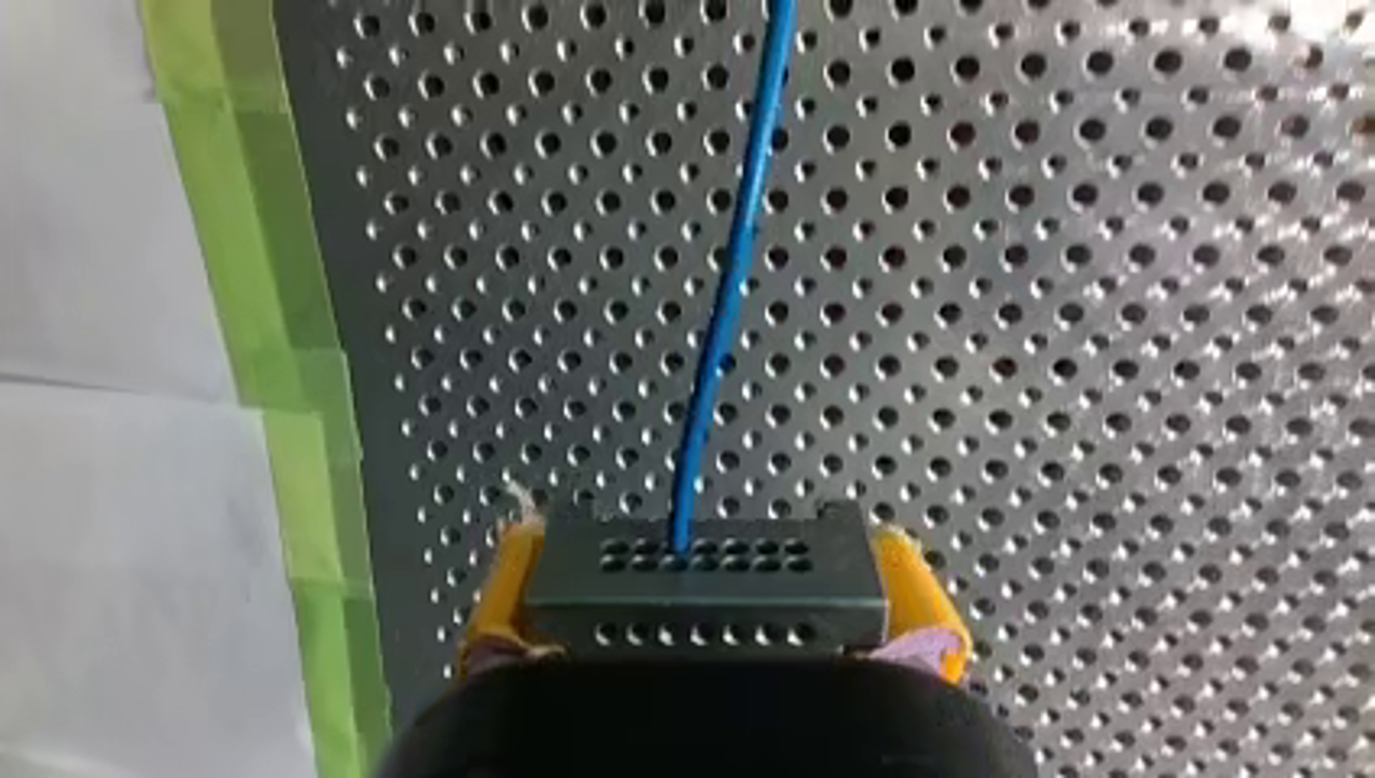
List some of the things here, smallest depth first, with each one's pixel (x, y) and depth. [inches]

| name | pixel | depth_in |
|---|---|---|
| green tape | [215, 63] | 13.8 |
| white paper sheet | [102, 273] | 15.5 |
| white paper sheet | [147, 620] | 18.6 |

